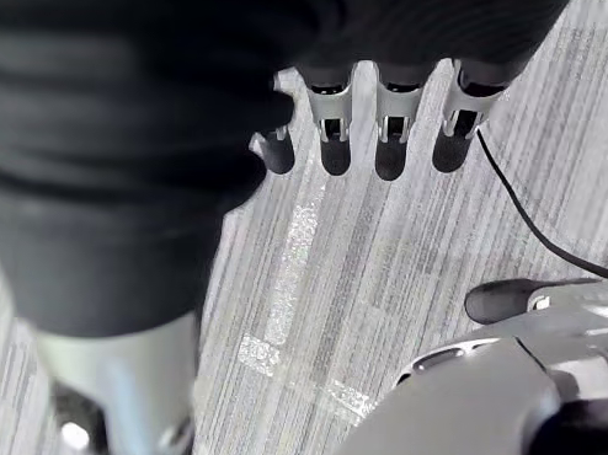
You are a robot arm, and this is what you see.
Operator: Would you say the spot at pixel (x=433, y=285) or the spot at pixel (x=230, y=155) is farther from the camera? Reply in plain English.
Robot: The spot at pixel (x=433, y=285), by depth.
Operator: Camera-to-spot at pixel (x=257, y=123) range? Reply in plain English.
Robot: Roughly 0.065 m from the viewpoint.
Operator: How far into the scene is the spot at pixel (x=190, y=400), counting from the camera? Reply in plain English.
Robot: Roughly 0.072 m.
